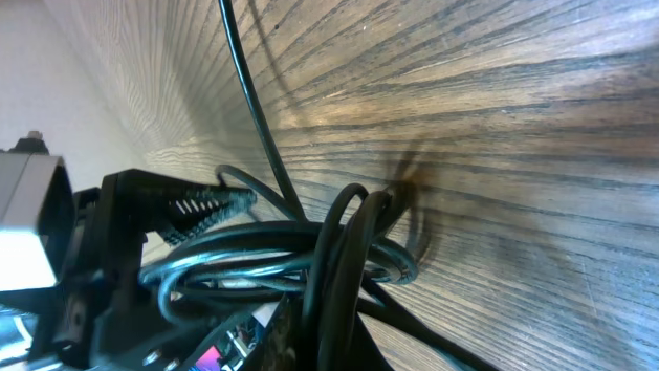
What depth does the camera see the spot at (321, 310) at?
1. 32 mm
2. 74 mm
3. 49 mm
2.

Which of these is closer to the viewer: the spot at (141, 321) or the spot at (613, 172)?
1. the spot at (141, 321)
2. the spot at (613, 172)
2.

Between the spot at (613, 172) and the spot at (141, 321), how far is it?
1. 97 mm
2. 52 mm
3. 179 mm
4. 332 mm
3.

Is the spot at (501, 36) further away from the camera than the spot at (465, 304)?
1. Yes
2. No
2.

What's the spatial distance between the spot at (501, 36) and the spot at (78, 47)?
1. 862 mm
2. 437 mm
1.

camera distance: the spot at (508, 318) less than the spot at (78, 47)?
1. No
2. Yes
2.

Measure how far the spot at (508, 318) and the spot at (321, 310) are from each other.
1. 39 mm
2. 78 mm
2.

